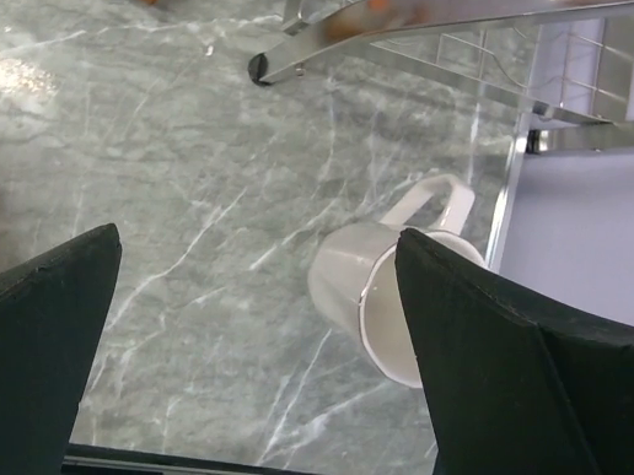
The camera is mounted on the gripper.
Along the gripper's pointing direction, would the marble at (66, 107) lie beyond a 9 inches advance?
nope
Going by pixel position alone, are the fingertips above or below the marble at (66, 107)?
below
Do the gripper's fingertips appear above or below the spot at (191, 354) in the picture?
above
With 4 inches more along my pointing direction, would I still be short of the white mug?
nope
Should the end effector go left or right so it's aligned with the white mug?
right
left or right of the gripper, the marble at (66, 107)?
left
